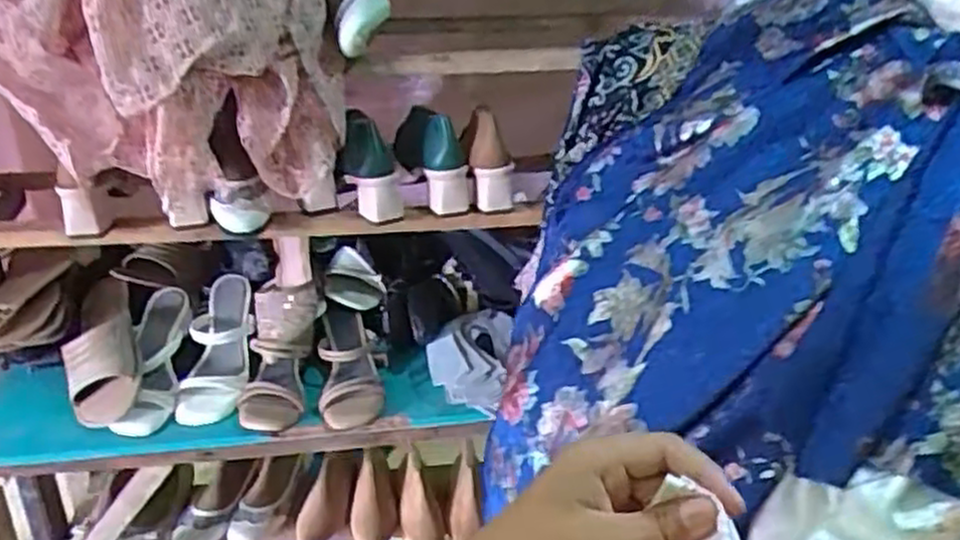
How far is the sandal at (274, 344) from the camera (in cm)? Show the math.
Edge pixels: (295, 236), (267, 432)
True size parallel to the image plane: about 27.2 cm
Size in the image = sqrt((295 - 267)^2 + (432 - 236)^2) = 198 px
Focal length: about 790 px
Depth = focal length * true size / size in the image = 790 * 27.2 / 198 = 108.5 cm
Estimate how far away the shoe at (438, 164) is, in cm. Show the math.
Edge pixels: (413, 106), (461, 214)
True size parallel to the image plane: about 16.5 cm
Size in the image = sqrt((461 - 413)^2 + (214 - 106)^2) = 118 px
Depth = focal length * true size / size in the image = 790 * 16.5 / 118 = 110.5 cm
